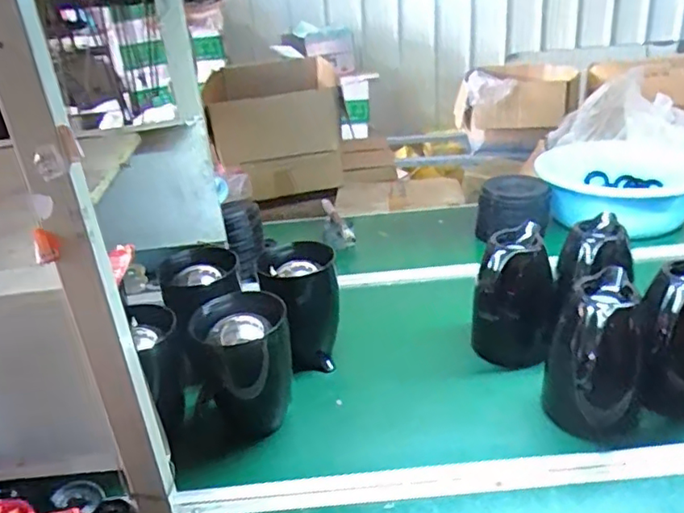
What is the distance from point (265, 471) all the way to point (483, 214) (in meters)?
0.759

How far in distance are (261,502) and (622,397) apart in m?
0.501

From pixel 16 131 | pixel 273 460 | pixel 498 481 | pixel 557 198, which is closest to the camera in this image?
pixel 16 131

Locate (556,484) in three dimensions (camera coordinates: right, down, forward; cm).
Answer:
(26.9, 28.5, 73.5)

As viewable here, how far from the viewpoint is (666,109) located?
203.8 centimetres

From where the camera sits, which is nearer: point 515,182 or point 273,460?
point 273,460

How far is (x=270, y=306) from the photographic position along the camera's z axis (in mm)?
838

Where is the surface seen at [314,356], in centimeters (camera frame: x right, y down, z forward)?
(-4.8, 17.1, 101.0)

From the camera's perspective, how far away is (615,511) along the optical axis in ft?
2.266

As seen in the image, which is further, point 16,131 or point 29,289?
point 29,289

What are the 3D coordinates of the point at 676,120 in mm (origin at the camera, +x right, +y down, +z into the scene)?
(1158, -471, 2034)

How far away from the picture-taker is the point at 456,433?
0.902 m

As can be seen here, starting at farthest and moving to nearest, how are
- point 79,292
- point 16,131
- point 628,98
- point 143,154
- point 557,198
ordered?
point 628,98 > point 557,198 > point 143,154 > point 79,292 > point 16,131

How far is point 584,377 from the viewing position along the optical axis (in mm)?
739

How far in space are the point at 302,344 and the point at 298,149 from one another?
103.3 cm

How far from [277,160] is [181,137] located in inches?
34.58

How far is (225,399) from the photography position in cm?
86.2

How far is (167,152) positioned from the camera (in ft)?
3.492

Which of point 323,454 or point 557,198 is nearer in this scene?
point 323,454

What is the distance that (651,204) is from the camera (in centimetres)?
129.0

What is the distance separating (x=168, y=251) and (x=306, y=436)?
0.482 m

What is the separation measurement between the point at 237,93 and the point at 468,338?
5.878 ft

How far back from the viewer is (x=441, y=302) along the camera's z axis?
3.509 feet
